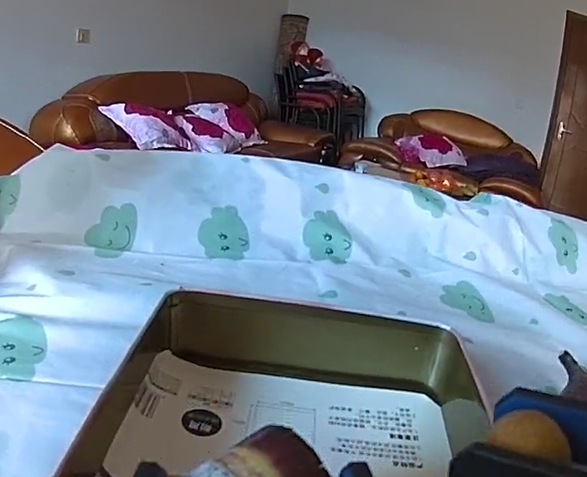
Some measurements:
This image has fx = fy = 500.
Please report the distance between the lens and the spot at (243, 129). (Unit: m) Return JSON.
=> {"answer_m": 3.27}
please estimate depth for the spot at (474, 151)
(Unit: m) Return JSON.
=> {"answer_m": 3.79}
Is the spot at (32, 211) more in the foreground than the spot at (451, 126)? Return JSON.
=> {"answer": true}
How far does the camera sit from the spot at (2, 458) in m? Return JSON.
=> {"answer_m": 0.17}
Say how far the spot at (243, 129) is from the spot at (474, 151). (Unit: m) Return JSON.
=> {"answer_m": 1.84}
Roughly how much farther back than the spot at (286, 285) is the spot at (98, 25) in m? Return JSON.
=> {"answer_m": 2.36}
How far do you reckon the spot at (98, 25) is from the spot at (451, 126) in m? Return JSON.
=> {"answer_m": 2.78}
